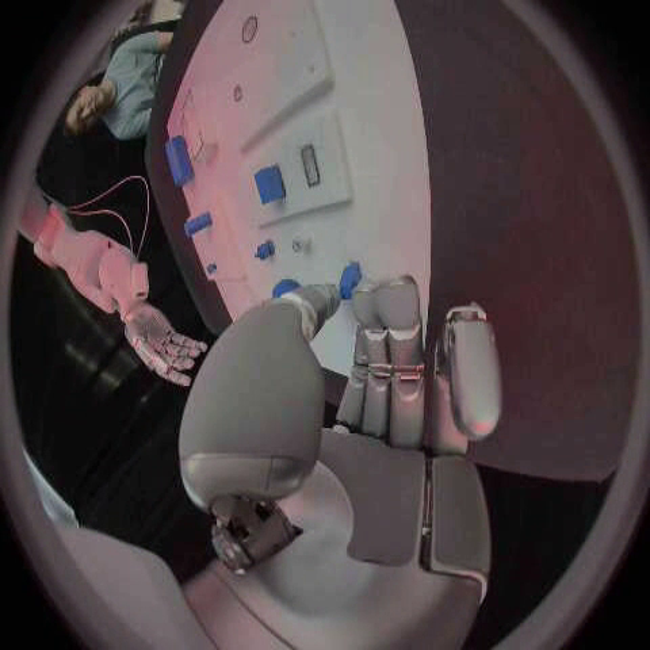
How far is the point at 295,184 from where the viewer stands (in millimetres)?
128

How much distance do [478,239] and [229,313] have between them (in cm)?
43.8

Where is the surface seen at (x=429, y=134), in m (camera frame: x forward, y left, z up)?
(0.072, -0.058, 0.086)

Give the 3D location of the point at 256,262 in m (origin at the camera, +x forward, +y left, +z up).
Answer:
(0.221, 0.092, 0.065)

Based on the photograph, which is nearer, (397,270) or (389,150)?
(389,150)

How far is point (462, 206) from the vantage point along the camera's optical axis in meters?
0.082

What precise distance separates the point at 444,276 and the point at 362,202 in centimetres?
7.1

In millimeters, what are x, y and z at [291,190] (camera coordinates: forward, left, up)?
(132, 29, 88)

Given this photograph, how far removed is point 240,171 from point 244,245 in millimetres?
80

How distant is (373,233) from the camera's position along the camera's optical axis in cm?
12.4

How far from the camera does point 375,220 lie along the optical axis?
11.8cm

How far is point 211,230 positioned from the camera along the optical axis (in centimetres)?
23.1

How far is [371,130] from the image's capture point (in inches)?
3.43

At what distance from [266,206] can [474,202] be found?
169 mm

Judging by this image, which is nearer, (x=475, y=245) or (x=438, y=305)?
(x=475, y=245)

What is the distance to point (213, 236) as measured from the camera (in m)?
0.236

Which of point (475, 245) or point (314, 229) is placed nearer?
point (475, 245)

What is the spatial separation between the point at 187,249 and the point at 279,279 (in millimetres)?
364

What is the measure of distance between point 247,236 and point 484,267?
0.237m

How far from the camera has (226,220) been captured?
20.4 centimetres

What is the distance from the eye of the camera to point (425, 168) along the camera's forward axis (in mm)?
84
